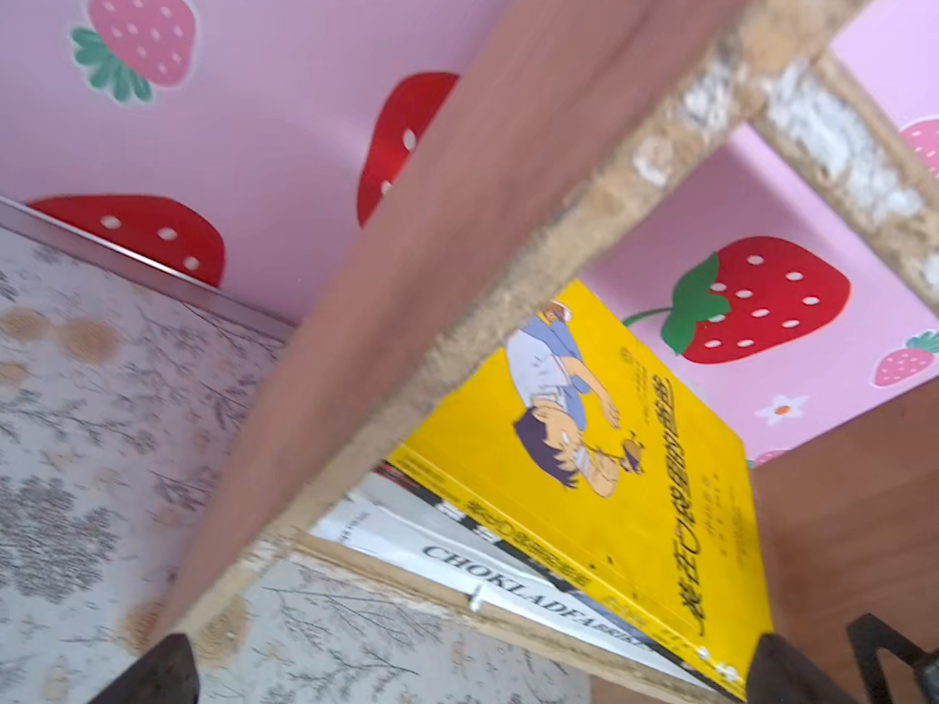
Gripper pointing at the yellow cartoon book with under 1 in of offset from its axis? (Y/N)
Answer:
N
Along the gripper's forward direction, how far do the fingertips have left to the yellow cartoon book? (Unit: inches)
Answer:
around 5.3 in
